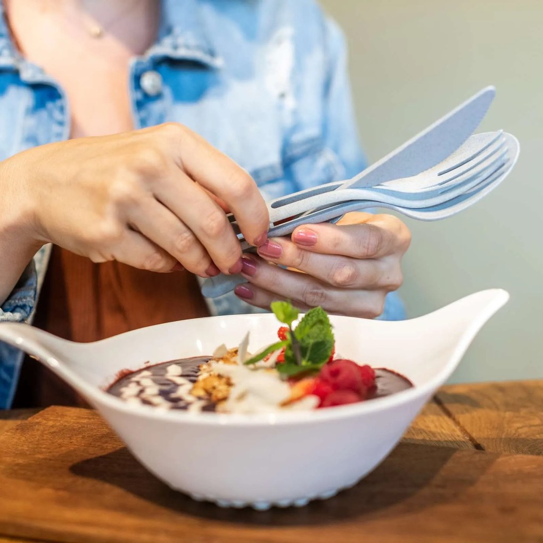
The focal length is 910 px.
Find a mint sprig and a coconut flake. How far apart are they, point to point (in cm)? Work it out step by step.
Mint sprig: at (301, 340), depth ≈ 43.4 cm
Coconut flake: at (243, 350), depth ≈ 44.0 cm
Offset in the image plane ≈ 2.8 cm
Depth offset = 44.0 - 43.4 = 0.6 cm
Straight-line distance = sqrt(offset in the image plane^2 + depth offset^2) = sqrt(2.8^2 + 0.6^2) = 2.9 cm
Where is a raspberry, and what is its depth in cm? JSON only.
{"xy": [343, 376], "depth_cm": 40.2}
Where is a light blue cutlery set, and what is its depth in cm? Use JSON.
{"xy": [404, 180], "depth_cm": 50.6}
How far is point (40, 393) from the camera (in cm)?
65.3
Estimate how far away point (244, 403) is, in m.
0.385
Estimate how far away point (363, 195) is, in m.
0.490
